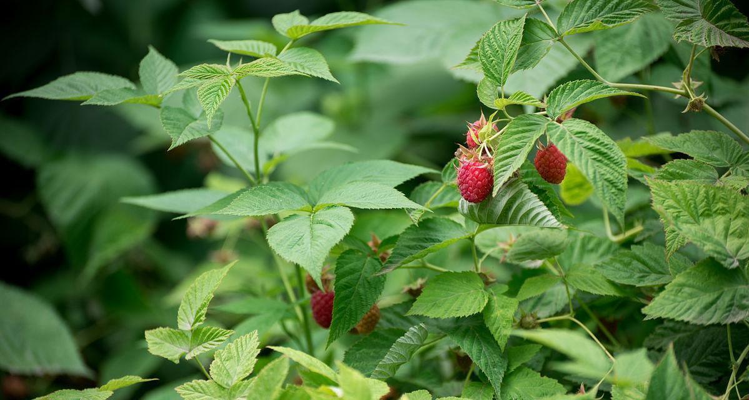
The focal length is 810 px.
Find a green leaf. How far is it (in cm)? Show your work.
Pixel: (76, 87)
Edges: (3, 99), (132, 82)
Size in pixels = √((132 - 3)² + (99 - 82)²) = 130 px
Physical size ≈ 6.6 cm
Depth = focal length · physical size / size in pixels = 810 · 6.6 / 130 = 41.1 cm
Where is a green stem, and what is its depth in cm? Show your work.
Pixel: (232, 159)
Edges: (209, 135), (255, 183)
Size in pixels = √((255 - 209)² + (183 - 135)²) = 66 px
Physical size ≈ 3.6 cm
Depth = focal length · physical size / size in pixels = 810 · 3.6 / 66 = 44.2 cm
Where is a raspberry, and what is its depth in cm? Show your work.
Pixel: (475, 180)
Edges: (470, 160), (478, 202)
Size in pixels = √((478 - 470)² + (202 - 160)²) = 43 px
Physical size ≈ 1.9 cm
Depth = focal length · physical size / size in pixels = 810 · 1.9 / 43 = 35.8 cm
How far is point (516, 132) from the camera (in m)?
0.349
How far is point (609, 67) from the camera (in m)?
0.524
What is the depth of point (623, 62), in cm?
52.4
